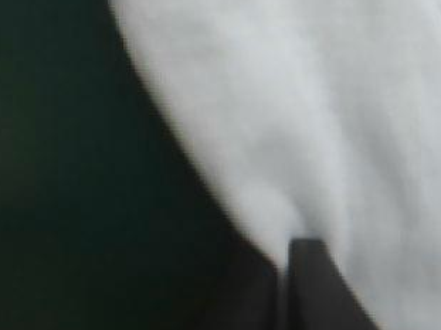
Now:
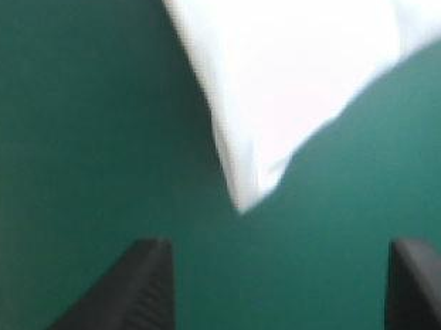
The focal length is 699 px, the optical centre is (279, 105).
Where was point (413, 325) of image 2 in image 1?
on the gripper
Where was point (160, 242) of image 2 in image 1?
on the gripper
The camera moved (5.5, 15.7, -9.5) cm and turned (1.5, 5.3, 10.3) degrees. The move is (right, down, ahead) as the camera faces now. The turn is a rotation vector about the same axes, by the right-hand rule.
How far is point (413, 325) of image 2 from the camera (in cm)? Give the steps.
Match in image 1: it moves with the camera, so can't triangulate
Depth by eye ≈ 10.1 cm
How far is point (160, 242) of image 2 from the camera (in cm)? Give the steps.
Match in image 1: it moves with the camera, so can't triangulate
Depth by eye ≈ 11.4 cm
